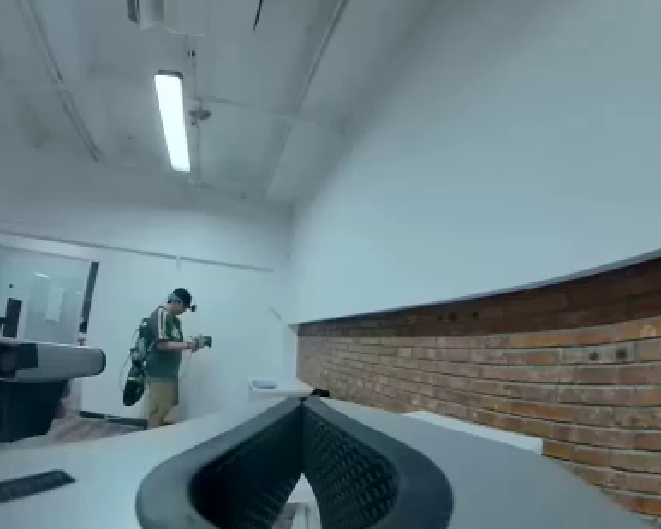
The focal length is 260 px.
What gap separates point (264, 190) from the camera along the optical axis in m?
3.399

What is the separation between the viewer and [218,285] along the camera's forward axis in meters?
3.033

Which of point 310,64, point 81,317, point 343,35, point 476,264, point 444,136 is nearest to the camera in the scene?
point 476,264

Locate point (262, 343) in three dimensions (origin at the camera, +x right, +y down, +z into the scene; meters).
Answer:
(-0.839, 0.986, 3.079)

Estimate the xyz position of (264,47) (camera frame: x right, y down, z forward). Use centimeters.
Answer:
(-48.8, -169.3, 163.1)

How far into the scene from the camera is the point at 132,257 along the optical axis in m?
2.674

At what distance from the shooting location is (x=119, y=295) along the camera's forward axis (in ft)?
8.274

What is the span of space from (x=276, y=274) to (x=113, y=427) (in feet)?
8.843

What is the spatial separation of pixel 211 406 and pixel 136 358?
1.060 meters

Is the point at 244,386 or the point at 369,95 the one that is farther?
the point at 244,386

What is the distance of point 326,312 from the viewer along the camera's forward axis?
2051 mm

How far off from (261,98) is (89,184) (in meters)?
2.614

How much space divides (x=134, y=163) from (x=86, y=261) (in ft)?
4.761

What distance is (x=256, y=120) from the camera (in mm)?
2331

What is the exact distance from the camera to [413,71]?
132.2cm

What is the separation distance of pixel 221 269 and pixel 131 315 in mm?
1246

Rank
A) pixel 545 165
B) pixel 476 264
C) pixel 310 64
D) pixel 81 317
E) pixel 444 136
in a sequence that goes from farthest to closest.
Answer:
pixel 81 317, pixel 310 64, pixel 444 136, pixel 476 264, pixel 545 165

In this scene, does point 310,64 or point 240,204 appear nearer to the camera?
point 310,64

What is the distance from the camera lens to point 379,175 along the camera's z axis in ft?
5.171

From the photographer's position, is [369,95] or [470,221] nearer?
[470,221]

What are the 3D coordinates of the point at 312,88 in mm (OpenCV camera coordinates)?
(-130, -1423, 1856)

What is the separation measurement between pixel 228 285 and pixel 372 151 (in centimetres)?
233.5

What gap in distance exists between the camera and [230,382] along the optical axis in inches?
110.47
